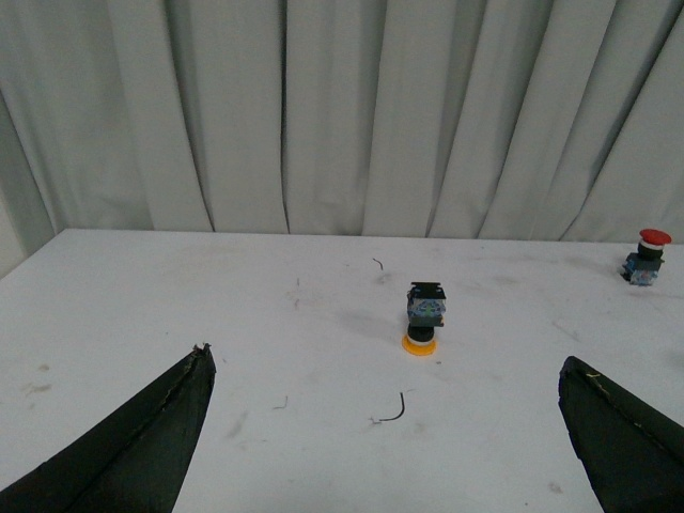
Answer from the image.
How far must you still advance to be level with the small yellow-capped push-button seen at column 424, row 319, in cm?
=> I'd say 28.0 centimetres.
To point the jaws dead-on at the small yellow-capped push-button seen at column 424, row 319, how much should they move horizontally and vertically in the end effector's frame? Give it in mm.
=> Move 78 millimetres to the right and 205 millimetres down.
